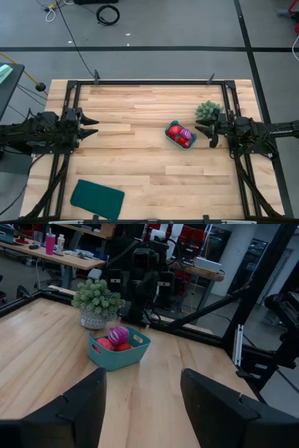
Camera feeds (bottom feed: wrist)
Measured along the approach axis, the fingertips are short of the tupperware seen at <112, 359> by 33.9 centimetres.
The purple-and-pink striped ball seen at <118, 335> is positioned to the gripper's left.
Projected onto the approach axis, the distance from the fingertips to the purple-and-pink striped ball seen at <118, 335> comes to 39.7 centimetres.
